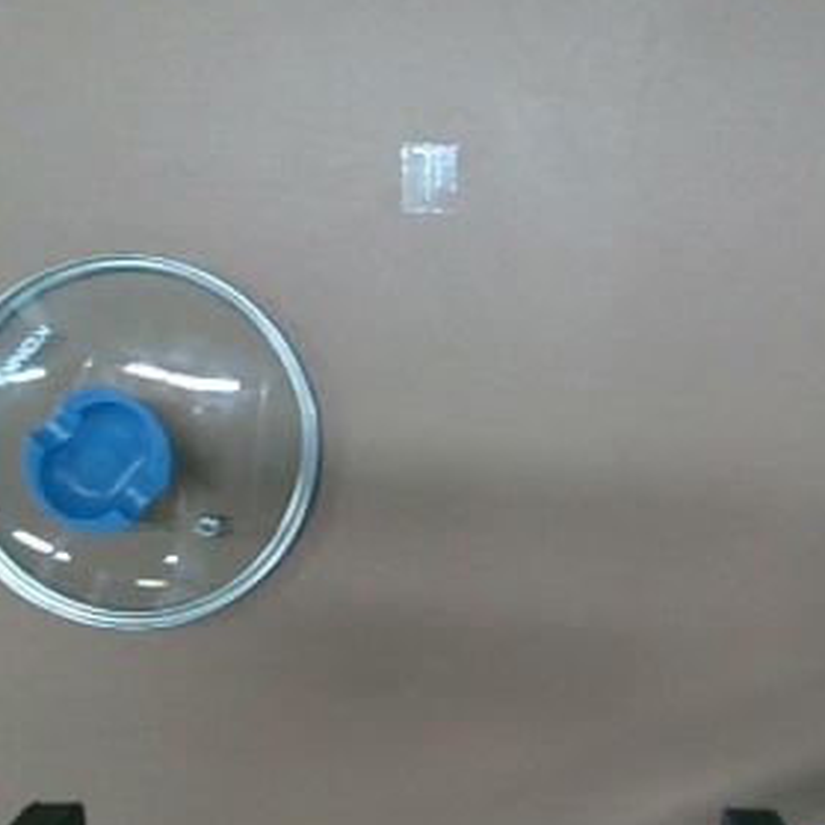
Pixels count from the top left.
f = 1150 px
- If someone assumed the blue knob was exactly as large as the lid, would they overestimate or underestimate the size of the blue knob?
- Overestimate.
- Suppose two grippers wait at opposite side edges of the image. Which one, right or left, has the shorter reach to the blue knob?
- Left.
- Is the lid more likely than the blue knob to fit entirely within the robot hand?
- No.
